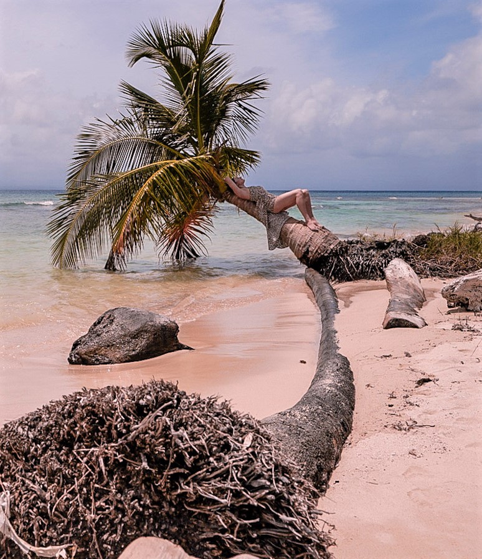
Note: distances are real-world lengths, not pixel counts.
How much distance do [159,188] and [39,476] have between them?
8943 mm

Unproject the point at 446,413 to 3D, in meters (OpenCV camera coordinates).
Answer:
(1.27, 0.83, 3.35)

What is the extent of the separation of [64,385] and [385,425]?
261 centimetres

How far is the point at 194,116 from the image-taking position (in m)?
11.9

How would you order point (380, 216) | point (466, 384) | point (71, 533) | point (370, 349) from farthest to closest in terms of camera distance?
point (380, 216) → point (370, 349) → point (466, 384) → point (71, 533)

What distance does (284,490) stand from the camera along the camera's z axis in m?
1.85

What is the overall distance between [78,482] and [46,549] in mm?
218

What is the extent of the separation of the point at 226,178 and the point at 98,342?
6.82m

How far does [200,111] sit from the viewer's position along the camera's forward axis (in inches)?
475

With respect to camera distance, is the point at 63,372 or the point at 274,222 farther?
the point at 274,222

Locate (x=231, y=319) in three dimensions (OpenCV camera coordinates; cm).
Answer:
(-12, 52, 713)

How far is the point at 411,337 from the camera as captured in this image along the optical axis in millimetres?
5066

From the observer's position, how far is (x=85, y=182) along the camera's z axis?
35.8 ft

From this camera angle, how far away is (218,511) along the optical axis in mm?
1785

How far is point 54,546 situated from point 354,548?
117 cm

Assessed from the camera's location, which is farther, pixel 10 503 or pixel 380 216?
pixel 380 216

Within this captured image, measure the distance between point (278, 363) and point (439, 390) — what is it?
157cm

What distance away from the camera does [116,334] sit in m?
5.19

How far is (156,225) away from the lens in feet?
36.2

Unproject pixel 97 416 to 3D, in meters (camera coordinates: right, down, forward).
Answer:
(-0.52, 0.49, 1.95)

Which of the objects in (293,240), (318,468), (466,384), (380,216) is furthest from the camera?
(380,216)

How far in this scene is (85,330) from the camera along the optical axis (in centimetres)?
675

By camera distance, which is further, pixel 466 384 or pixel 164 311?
pixel 164 311
